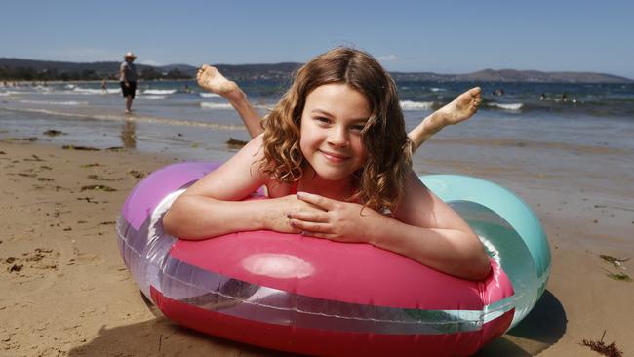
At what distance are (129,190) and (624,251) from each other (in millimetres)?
4296

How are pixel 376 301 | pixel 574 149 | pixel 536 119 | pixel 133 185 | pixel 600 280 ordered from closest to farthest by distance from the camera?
pixel 376 301
pixel 600 280
pixel 133 185
pixel 574 149
pixel 536 119

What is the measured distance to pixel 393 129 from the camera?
97.4 inches

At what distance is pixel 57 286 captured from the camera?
10.4 feet

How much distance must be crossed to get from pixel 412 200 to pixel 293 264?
65 centimetres

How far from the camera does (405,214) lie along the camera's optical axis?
2.60m

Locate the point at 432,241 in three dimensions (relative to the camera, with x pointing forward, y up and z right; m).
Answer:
(2.40, -0.26, 0.48)

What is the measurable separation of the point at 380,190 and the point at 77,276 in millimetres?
1956

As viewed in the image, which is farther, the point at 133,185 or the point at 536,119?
the point at 536,119

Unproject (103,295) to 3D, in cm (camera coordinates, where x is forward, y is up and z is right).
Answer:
(315, -64, -117)

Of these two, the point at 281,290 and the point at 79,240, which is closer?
the point at 281,290

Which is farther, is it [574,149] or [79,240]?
[574,149]

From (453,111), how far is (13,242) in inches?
117

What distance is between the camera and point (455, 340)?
2.41m

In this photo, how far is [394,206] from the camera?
2.54 m

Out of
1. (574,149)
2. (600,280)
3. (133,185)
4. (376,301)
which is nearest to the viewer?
(376,301)

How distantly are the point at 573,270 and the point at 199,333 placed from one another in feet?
8.34

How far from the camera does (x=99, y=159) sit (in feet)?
23.8

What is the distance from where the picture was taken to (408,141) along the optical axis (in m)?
2.61

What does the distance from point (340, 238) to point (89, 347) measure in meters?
1.22

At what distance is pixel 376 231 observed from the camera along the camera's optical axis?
238 centimetres

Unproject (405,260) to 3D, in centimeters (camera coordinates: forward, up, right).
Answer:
(238, -34, 37)

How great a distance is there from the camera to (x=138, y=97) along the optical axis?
28.8 meters
